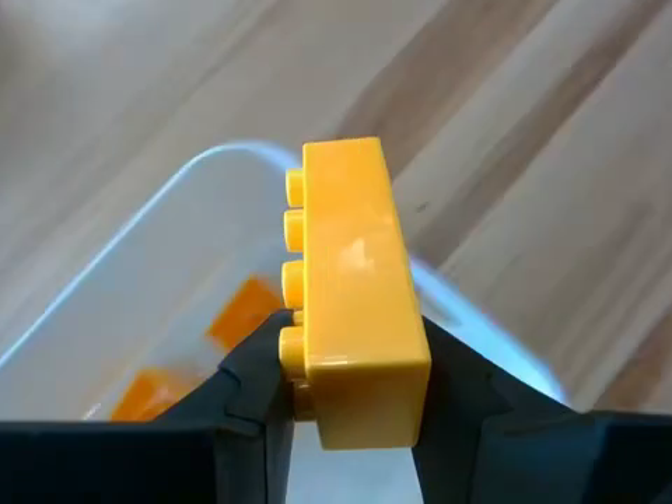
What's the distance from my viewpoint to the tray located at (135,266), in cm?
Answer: It's roughly 21.8 cm from the lens.
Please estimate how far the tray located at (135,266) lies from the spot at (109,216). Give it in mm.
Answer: Somewhere around 30 mm.
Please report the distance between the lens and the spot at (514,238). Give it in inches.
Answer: Around 8.8 in.
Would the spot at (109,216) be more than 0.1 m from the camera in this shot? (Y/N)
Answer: Y
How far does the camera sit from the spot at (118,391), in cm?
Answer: Looks like 20.6 cm.
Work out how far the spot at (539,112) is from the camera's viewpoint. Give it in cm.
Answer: The depth is 23.6 cm.
